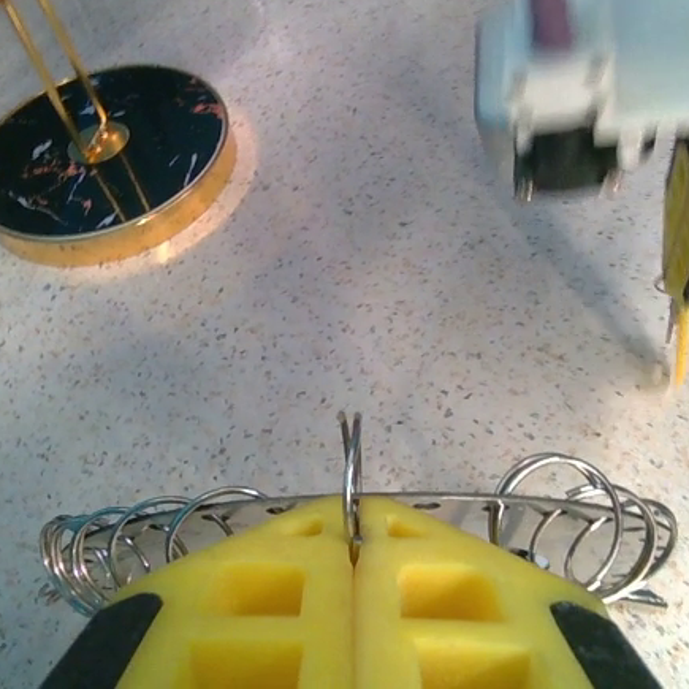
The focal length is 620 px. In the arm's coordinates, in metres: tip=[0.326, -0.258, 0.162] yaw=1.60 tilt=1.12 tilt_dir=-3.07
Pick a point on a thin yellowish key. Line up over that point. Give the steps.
Thin yellowish key: at (681, 350)
Going straight down, the gripper lands at: (393, 665)
Offset right in the picture: about 0.122 m
Offset up in the picture: about 0.111 m
Picture right, in the arm's axes = (cos(yaw), sin(yaw)) = (cos(1.60), sin(1.60)) = (-0.029, 1.000)
Picture up, in the arm's axes = (-sin(yaw), cos(yaw)) = (-1.000, -0.029)
Move = offset right * picture right + offset up * picture up = 0.122 * (-0.029, 1.000) + 0.111 * (-1.000, -0.029) = (-0.115, 0.119) m
Goal = tip + move = (0.326, -0.258) + (-0.115, 0.119) = (0.211, -0.139) m
Distance to move = sqrt((-0.115)^2 + 0.119^2) = 0.165 m
Already lined up (within 0.02 m)? 0.165 >= 0.02, so no
